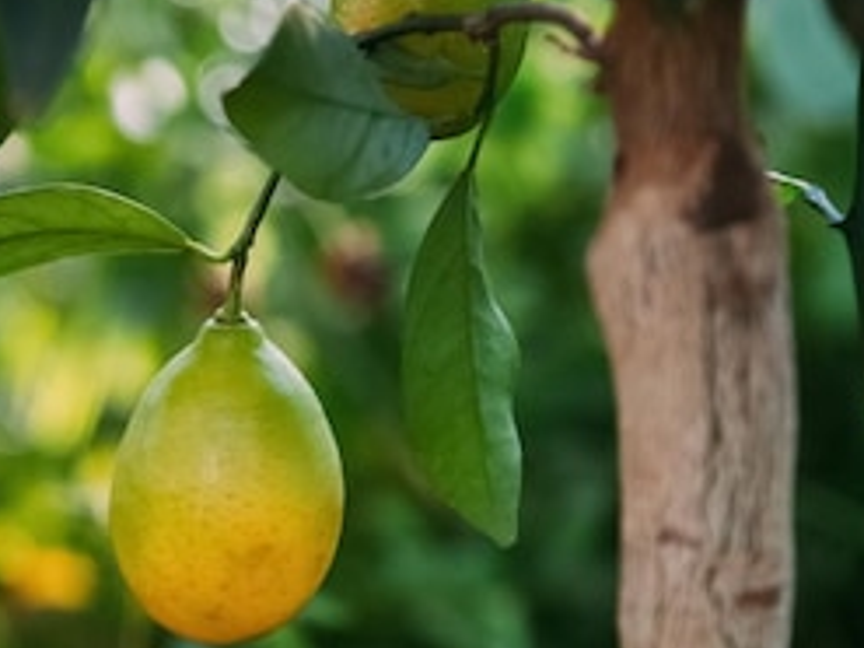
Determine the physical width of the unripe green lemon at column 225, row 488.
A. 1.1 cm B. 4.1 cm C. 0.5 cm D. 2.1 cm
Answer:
B. 4.1 cm
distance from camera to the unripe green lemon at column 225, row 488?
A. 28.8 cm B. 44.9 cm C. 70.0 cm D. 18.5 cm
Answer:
C. 70.0 cm
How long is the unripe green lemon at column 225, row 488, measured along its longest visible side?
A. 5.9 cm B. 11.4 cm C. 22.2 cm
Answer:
A. 5.9 cm
